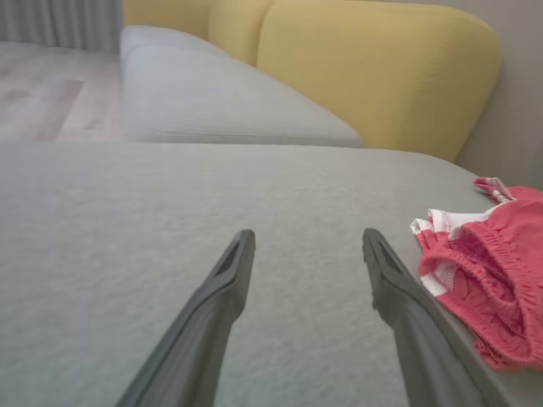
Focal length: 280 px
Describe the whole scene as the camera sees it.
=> Two dark gripper fingers reach over a flat grey surface, with nothing held between them. A crumpled piece of red and white fabric lies at the right edge. Behind are a grey seat with padded upright cushions, a wall and a patch of pale floor.
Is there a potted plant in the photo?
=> No, there is no potted plant in the photo.
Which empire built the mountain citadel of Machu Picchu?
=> Machu Picchu was built by the Inca Empire.
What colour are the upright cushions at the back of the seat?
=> The upright cushions are yellow.
what depth is the backrest @ (375,73) at
Round it.
=> Approximately 78 cm.
Tell me the distance from the viewpoint to the spot at pixel (238,132). Round it.
=> Approximately 57 cm.
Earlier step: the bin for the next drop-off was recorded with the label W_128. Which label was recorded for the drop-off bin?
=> The drop-off bin was recorded with the label W_128.
closer one? the spot at pixel (338,194) / the spot at pixel (342,256)
=> The spot at pixel (342,256).
